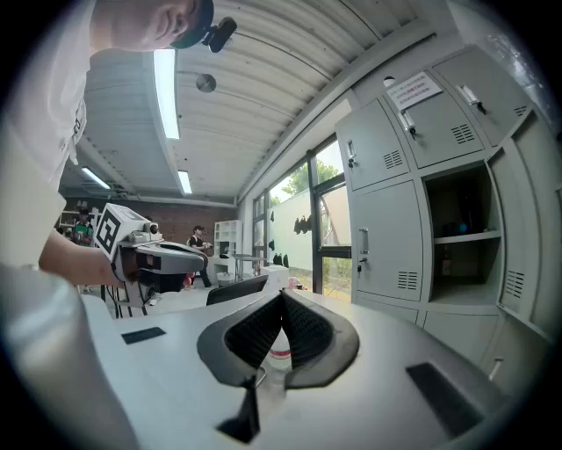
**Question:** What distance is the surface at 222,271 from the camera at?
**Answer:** ~10.2 feet.

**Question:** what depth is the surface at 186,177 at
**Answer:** ~7.9 feet.

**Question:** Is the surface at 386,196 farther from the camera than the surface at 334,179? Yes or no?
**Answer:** No.

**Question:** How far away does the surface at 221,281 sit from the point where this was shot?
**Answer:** ~8.9 feet.

